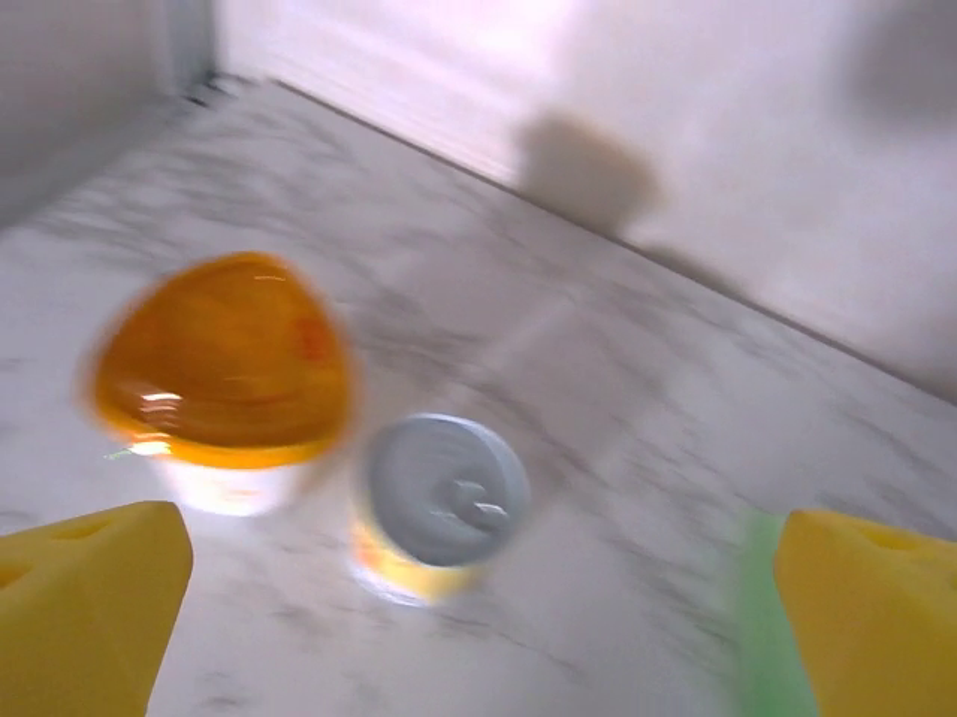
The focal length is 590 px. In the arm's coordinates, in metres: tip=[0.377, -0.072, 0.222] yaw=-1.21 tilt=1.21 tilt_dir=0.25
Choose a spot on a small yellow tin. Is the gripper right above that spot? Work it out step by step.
Small yellow tin: at (441, 501)
Where the gripper would land: (343, 714)
Error right in the picture ~ 0.025 m
Error up in the picture ~ 0.077 m
Picture right, in the arm's axes = (cos(yaw), sin(yaw)) = (cos(-1.21), sin(-1.21)) = (0.353, -0.936)
Picture up, in the arm's axes = (-sin(yaw), cos(yaw)) = (0.936, 0.353)
Move = error right * picture right + error up * picture up = 0.025 * (0.353, -0.936) + 0.077 * (0.936, 0.353) = (0.081, 0.004) m
Target = tip + move = (0.377, -0.072) + (0.081, 0.004) = (0.458, -0.068) m
Length of the move = sqrt(0.081**2 + 0.004**2) = 0.081 m
Lined up (within 0.02 m)? 0.081 >= 0.02, so no
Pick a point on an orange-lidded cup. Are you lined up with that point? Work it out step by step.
Orange-lidded cup: at (225, 366)
Where the gripper would land: (343, 714)
Error right in the picture ~ -0.072 m
Error up in the picture ~ 0.100 m
Picture right, in the arm's axes = (cos(yaw), sin(yaw)) = (cos(-1.21), sin(-1.21)) = (0.353, -0.936)
Picture up, in the arm's axes = (-sin(yaw), cos(yaw)) = (0.936, 0.353)
Move = error right * picture right + error up * picture up = -0.072 * (0.353, -0.936) + 0.100 * (0.936, 0.353) = (0.068, 0.103) m
Target = tip + move = (0.377, -0.072) + (0.068, 0.103) = (0.445, 0.031) m
Length of the move = sqrt(0.068**2 + 0.103**2) = 0.123 m
Lined up (within 0.02 m)? 0.123 >= 0.02, so no
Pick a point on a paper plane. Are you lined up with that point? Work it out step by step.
Paper plane: at (760, 628)
Where the gripper would land: (343, 714)
Error right in the picture ~ 0.226 m
Error up in the picture ~ 0.054 m
Picture right, in the arm's axes = (cos(yaw), sin(yaw)) = (cos(-1.21), sin(-1.21)) = (0.353, -0.936)
Picture up, in the arm's axes = (-sin(yaw), cos(yaw)) = (0.936, 0.353)
Move = error right * picture right + error up * picture up = 0.226 * (0.353, -0.936) + 0.054 * (0.936, 0.353) = (0.130, -0.192) m
Target = tip + move = (0.377, -0.072) + (0.130, -0.192) = (0.507, -0.264) m
Length of the move = sqrt(0.130**2 + (-0.192)**2) = 0.232 m
Lined up (within 0.02 m)? 0.232 >= 0.02, so no
